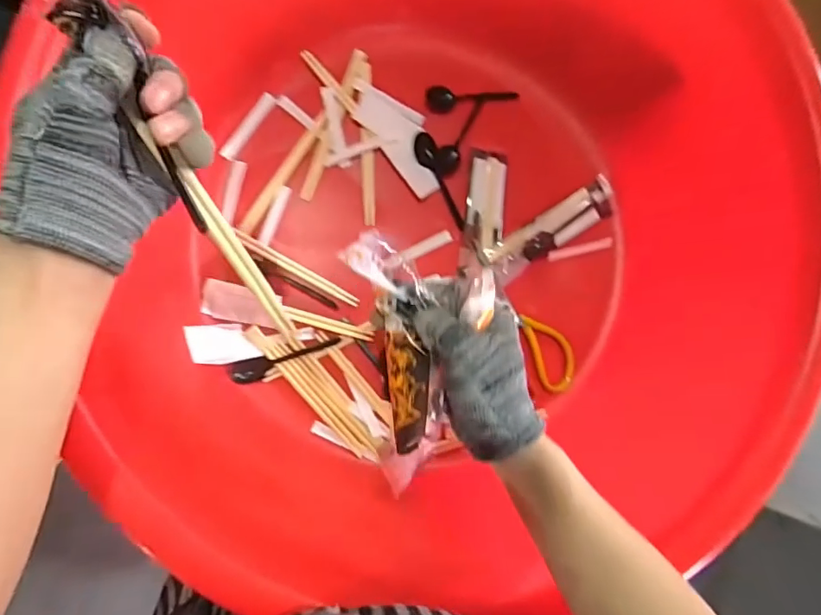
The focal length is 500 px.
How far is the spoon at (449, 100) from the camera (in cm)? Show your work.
Edges: (424, 97), (519, 97)
Real size parallel to the image plane ~ 11.9 cm
Apparent size = 519 - 424 = 95 px
Distance = focal length * real size / apparent size = 500 * 11.9 / 95 = 62.6 cm
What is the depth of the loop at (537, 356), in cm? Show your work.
Edges: (526, 315), (552, 393)
Real size parallel to the image plane ~ 10.2 cm
Apparent size = sqrt((552 - 526)**2 + (393 - 315)**2) = 82 px
Distance = focal length * real size / apparent size = 500 * 10.2 / 82 = 62.2 cm
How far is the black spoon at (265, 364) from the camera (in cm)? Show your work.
Edges: (227, 369), (341, 341)
Real size parallel to the image plane ~ 13.2 cm
Apparent size = sqrt((341 - 227)**2 + (369 - 341)**2) = 117 px
Distance = focal length * real size / apparent size = 500 * 13.2 / 117 = 56.4 cm
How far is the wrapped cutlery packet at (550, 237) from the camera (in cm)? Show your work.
Edges: (493, 269), (611, 190)
Real size parallel to the image plane ~ 17.9 cm
Apparent size = sqrt((611 - 493)**2 + (269 - 190)**2) = 142 px
Distance = focal length * real size / apparent size = 500 * 17.9 / 142 = 63.0 cm
